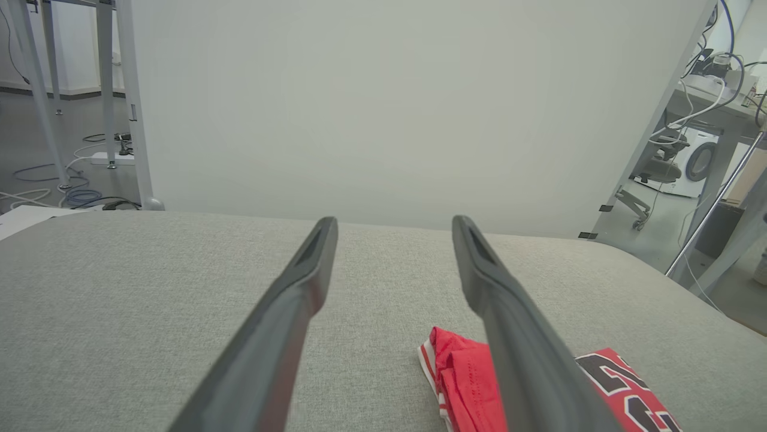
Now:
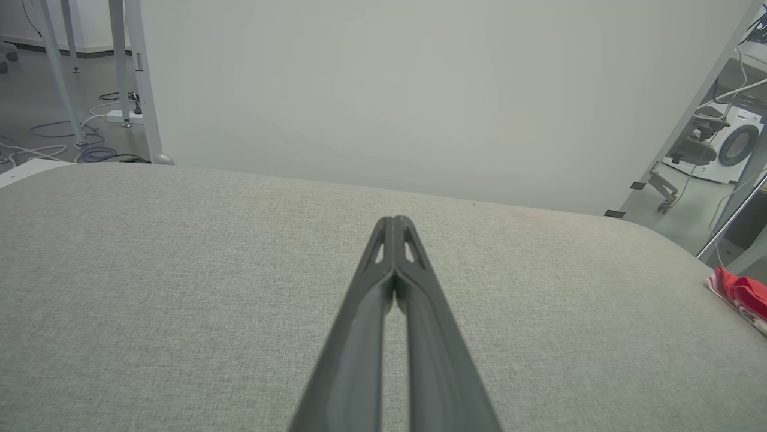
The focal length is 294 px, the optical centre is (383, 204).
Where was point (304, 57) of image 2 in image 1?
[291, 105]
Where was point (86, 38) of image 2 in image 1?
[70, 81]
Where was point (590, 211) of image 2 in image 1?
[565, 234]
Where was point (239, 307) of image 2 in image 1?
hidden
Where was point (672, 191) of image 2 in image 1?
[645, 208]
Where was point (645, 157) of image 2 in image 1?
[608, 182]
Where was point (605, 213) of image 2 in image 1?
[579, 235]
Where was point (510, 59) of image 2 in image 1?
[479, 101]
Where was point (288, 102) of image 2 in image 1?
[277, 146]
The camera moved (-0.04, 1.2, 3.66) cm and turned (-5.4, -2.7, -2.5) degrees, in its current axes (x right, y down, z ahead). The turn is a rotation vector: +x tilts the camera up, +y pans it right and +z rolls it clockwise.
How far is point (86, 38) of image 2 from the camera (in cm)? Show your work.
In image 1: (70, 81)
Lens distortion: too large to triangulate
Estimated depth ≈ 204.3 cm
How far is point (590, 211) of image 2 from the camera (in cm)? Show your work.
In image 1: (565, 234)
Lens distortion: small
Without the rotation = (565, 234) rotated by (5.4, 2.7, 2.5) degrees = (583, 215)
Disparity in x = 583 - 590 = -7 px, too small to triangulate
Estimated depth ≈ 79.6 cm
